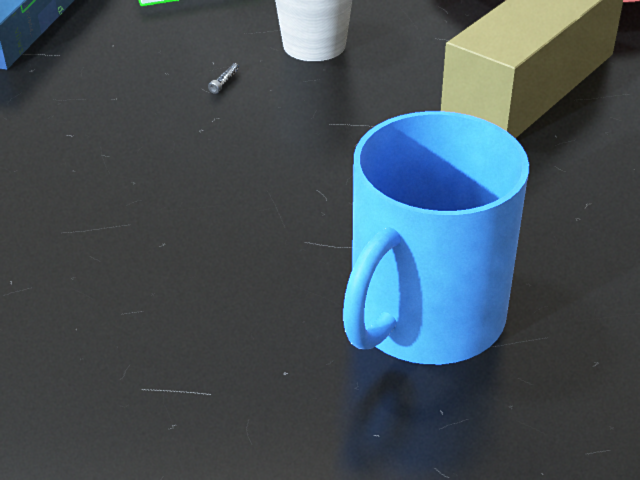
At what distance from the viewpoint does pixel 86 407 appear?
1.729 feet

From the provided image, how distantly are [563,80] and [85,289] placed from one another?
358 millimetres

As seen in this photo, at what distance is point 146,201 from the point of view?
0.653m

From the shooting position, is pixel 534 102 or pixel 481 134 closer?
pixel 481 134

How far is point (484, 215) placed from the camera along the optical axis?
48.5cm

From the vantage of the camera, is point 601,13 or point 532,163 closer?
point 532,163

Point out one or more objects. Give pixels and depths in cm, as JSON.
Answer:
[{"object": "bolt", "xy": [222, 79], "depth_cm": 74.8}, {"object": "block", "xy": [526, 58], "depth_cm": 66.1}]

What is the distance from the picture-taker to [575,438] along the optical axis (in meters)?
0.509

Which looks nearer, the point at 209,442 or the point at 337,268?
the point at 209,442

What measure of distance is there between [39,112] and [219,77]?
129mm

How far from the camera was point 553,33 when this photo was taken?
0.684m

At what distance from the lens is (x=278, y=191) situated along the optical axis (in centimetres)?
66.0

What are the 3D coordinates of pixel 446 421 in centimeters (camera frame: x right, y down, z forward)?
(6.3, 9.0, 51.8)

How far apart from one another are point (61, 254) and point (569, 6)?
1.236 ft

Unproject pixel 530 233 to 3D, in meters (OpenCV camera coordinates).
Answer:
(0.127, -0.004, 0.626)

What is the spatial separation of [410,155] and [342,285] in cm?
8.7

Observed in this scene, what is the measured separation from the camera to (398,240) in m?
0.496

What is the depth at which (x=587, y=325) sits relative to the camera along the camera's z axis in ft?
1.861
